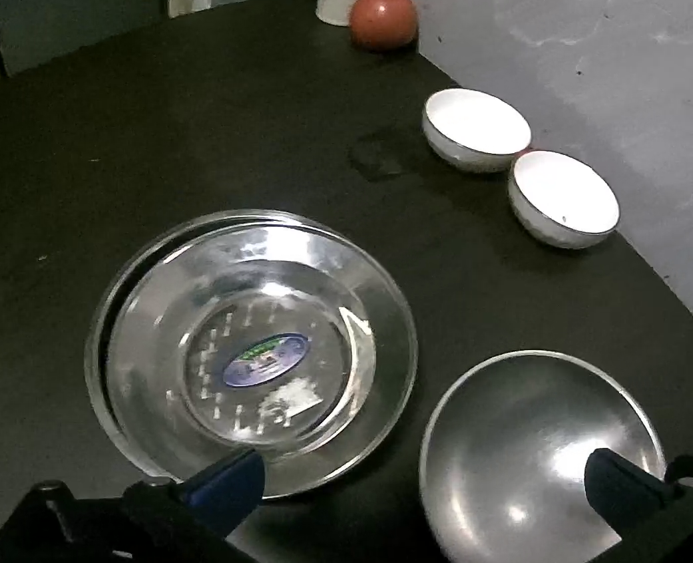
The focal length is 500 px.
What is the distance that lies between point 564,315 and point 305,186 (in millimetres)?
201

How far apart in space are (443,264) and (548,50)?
21.3 centimetres

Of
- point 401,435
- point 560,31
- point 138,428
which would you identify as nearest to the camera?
point 138,428

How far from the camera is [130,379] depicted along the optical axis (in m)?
0.23

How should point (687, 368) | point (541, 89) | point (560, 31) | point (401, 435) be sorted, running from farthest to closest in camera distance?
point (541, 89)
point (560, 31)
point (687, 368)
point (401, 435)

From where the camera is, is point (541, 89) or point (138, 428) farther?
point (541, 89)

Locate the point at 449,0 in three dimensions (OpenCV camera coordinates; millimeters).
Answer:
(90, -282, 426)

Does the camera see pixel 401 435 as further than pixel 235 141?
No

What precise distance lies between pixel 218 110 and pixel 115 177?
0.11 meters

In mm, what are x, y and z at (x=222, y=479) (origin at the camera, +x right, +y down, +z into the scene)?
(-34, 50, 119)

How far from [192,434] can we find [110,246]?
0.15 metres

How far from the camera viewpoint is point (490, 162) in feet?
1.14

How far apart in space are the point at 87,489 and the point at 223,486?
0.504 ft

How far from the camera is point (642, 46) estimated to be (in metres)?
0.28

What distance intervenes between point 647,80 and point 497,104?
5.11 inches

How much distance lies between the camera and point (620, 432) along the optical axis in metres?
0.21

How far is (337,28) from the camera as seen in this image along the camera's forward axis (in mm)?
502

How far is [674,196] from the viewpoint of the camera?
1.015 feet

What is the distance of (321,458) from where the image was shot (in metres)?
0.22

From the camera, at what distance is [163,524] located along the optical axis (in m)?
0.08

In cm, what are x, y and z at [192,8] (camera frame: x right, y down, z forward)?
(-28.2, -47.7, 74.2)

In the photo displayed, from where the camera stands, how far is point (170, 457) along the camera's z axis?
20.9 centimetres

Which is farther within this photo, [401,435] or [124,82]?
[124,82]
